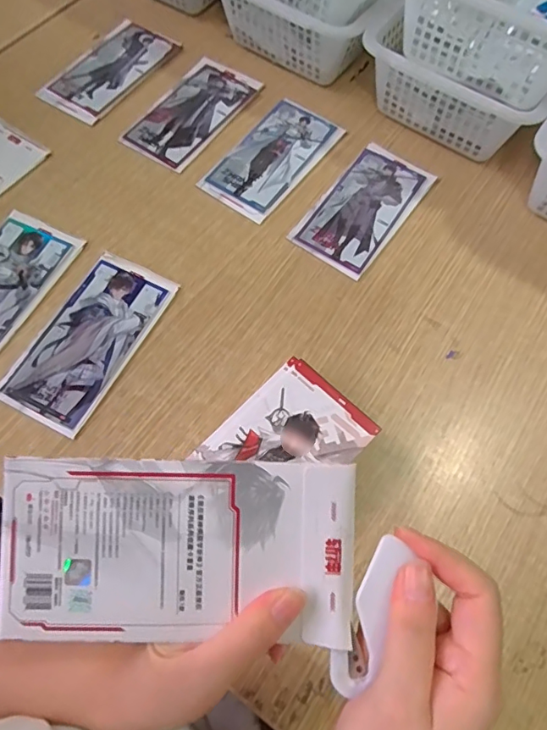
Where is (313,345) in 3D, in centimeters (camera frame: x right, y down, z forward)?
(3.6, -1.8, 44.5)

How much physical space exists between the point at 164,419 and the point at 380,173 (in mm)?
344

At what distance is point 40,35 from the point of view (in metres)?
0.61

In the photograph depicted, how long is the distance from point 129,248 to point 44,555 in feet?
1.06

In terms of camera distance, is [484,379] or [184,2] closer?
[484,379]

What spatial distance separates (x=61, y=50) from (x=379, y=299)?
0.51 metres

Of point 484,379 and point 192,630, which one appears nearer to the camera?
point 192,630

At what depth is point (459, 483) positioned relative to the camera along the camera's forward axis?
39.9 centimetres

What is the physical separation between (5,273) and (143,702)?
383 millimetres

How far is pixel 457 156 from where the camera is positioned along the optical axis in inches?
21.65

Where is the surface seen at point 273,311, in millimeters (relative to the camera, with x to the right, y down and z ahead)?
(0, -50, 457)

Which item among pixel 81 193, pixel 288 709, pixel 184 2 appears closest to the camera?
pixel 288 709

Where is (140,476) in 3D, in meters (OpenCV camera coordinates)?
(-0.062, 0.051, 0.229)

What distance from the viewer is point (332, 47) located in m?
0.53

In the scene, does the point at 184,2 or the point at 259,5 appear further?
the point at 184,2

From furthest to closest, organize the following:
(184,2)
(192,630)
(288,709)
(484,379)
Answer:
(184,2), (484,379), (288,709), (192,630)

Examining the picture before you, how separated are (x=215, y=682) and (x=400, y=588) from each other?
9.2cm

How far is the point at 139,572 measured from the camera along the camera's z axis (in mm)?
227

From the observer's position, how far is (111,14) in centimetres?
63.4

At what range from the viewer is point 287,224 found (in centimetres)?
49.9

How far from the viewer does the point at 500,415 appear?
1.395 feet

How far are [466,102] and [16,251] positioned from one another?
0.46 metres

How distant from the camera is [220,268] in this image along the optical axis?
18.72 inches
